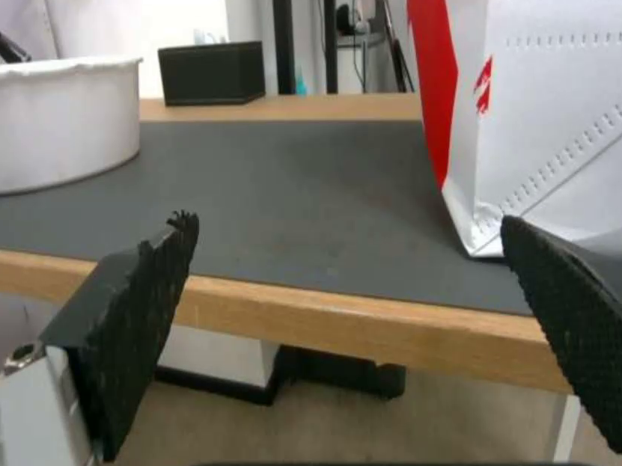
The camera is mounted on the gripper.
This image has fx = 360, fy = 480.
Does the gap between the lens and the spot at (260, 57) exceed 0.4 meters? yes
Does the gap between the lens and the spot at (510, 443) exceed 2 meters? no
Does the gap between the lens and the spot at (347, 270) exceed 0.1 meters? yes
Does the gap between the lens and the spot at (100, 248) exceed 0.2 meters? yes
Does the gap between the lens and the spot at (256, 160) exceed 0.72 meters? no
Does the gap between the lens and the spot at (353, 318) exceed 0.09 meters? yes
